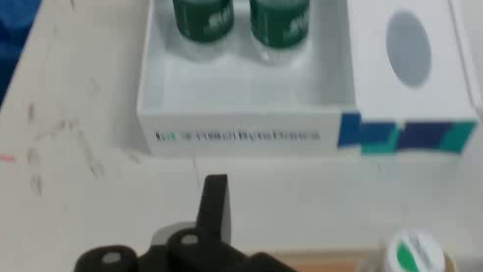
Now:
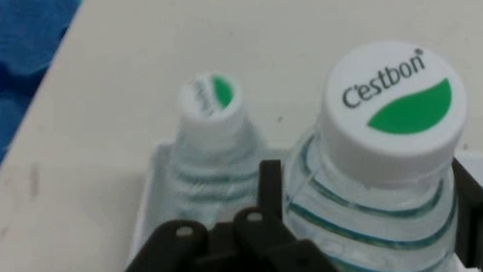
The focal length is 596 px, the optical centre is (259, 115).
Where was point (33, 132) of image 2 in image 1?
out of view
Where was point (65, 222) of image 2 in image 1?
[98, 22]
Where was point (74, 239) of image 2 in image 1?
[106, 32]
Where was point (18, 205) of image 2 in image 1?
[64, 14]
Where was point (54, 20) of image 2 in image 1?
out of view
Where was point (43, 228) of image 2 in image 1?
[84, 27]
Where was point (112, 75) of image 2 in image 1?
out of view
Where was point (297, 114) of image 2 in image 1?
out of view
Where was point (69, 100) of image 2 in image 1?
out of view
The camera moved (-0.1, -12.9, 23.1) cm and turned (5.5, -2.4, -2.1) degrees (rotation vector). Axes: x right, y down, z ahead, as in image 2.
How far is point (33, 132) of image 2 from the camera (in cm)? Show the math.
Same point in image 1: out of view, so can't triangulate
Depth by eye: about 52.8 cm
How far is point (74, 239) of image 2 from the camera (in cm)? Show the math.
Same point in image 1: (106, 32)
Lens distortion: small
Corrected for the turn = (106, 32) rotated by (-5.5, 2.4, 2.1) degrees = (136, 85)
Shift in y = 85 - 239 = -154 px
Pixels from centre = 85 - 115 = -30 px
Depth = (focal length * move down - pixels from centre * move ahead) / shift = (596 * (-12.9) - (-30) * 23.1) / (-154) = (-7688.4 - (-693)) / (-154) = -6995.4 / (-154) = 45.4 cm
